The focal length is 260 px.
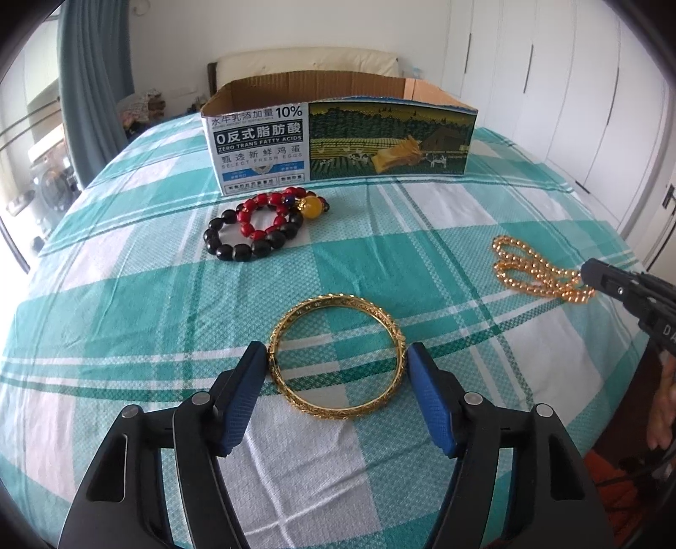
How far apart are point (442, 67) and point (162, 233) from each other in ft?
10.581

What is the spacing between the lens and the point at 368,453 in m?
0.094

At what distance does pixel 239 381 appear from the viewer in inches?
3.32

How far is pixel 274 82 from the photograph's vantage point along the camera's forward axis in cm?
29.5

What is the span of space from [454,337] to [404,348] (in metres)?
0.033

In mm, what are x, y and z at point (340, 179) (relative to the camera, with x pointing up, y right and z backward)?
(99, 5, -245)

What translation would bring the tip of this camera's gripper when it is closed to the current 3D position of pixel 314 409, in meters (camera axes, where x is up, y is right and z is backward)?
(-0.022, -0.009, 0.026)

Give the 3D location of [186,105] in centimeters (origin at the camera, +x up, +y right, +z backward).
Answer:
(163.7, -139.9, -174.6)

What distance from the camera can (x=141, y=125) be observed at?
1.404 meters

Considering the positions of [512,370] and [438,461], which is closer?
[438,461]

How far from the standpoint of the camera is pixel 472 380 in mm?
115

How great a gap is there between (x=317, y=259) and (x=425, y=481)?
0.142m

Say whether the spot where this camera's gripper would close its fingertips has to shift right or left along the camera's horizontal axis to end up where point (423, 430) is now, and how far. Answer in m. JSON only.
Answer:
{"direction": "right", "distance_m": 0.040}

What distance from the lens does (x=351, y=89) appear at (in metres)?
0.330

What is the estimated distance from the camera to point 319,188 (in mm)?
232

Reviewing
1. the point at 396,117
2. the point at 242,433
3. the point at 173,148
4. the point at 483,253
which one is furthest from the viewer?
the point at 173,148

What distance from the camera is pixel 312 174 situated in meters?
0.233

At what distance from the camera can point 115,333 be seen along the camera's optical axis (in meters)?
0.122

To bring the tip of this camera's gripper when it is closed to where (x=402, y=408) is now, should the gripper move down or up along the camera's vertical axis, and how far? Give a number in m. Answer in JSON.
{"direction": "down", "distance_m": 0.025}

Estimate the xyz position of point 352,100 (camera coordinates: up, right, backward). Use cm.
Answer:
(15.2, 1.5, -18.3)

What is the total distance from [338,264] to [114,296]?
16.9cm

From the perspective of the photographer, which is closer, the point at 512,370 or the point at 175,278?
the point at 512,370

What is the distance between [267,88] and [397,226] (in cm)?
30.1

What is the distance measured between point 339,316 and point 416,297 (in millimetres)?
48

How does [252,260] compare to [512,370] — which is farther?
[252,260]

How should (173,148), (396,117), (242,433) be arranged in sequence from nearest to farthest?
(242,433)
(396,117)
(173,148)

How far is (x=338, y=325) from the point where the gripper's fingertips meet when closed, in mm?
13
